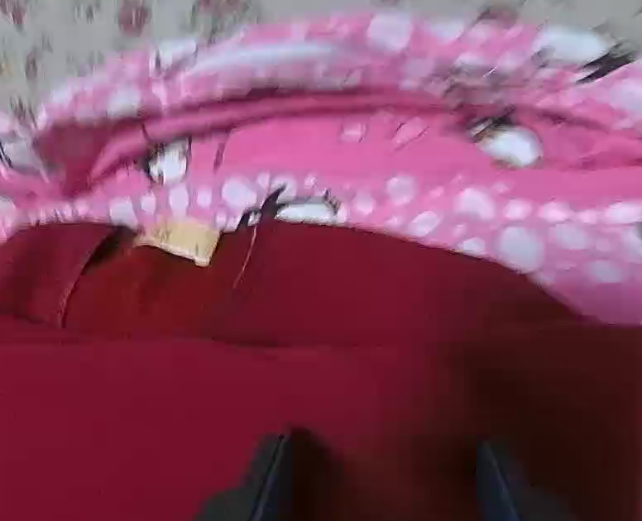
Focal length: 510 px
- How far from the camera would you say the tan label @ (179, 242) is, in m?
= 0.232
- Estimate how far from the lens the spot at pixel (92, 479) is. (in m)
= 0.132
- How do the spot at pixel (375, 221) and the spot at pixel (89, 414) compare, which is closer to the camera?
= spot at pixel (89, 414)
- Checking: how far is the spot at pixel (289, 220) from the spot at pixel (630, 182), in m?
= 0.160
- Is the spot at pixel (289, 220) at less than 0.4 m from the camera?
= Yes
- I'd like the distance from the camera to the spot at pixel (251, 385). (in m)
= 0.141
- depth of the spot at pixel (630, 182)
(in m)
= 0.206
